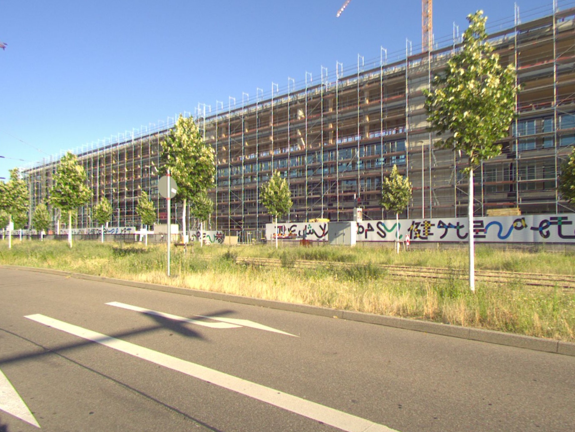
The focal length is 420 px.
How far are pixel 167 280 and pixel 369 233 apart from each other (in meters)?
33.9

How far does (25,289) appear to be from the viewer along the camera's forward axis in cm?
1111

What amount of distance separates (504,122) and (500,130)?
0.54 ft

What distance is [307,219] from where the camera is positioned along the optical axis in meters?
56.6

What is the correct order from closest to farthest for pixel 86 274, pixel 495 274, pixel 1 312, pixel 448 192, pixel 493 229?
pixel 1 312 → pixel 86 274 → pixel 495 274 → pixel 493 229 → pixel 448 192

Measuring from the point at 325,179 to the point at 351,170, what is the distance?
341 centimetres

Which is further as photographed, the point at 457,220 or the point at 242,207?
the point at 242,207

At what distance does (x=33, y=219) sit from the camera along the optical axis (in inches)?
2577

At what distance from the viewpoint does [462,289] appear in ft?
28.2

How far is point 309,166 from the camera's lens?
5456 cm

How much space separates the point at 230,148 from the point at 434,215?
37247 millimetres

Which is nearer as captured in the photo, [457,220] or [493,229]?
[493,229]

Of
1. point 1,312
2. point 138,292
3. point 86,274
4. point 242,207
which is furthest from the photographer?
point 242,207

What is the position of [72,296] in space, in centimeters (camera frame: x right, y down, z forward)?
(-494, 180, 974)

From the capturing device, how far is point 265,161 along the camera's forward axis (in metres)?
62.4

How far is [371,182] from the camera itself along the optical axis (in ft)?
165

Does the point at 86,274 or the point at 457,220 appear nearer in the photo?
the point at 86,274

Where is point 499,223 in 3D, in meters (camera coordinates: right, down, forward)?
(17.07, 0.62, 33.53)

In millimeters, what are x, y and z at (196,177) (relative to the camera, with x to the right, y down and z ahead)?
(-3261, -1347, 15124)

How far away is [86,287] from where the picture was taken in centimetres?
1137

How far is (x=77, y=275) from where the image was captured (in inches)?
525

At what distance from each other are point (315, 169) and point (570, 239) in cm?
3207

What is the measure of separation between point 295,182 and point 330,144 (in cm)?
739
